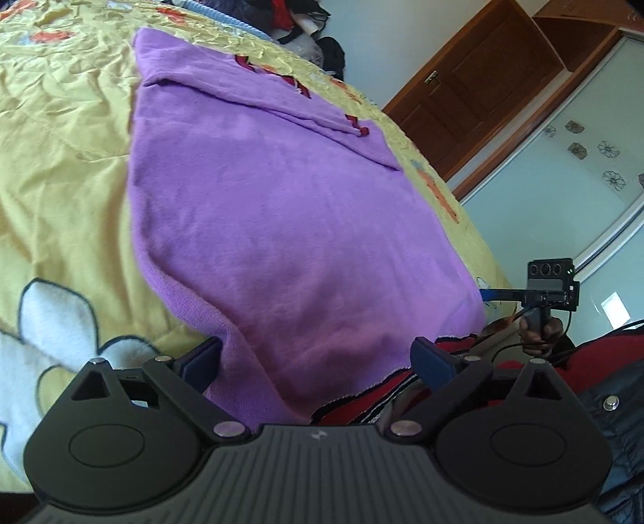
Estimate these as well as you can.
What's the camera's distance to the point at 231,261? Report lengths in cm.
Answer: 17.7 cm
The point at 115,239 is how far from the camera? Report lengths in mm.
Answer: 133 mm
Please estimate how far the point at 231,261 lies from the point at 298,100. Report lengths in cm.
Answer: 36.2 cm
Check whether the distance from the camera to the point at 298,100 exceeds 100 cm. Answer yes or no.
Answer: no
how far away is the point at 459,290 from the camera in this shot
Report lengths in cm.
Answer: 36.1 cm
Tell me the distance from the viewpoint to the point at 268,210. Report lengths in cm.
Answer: 22.9 cm
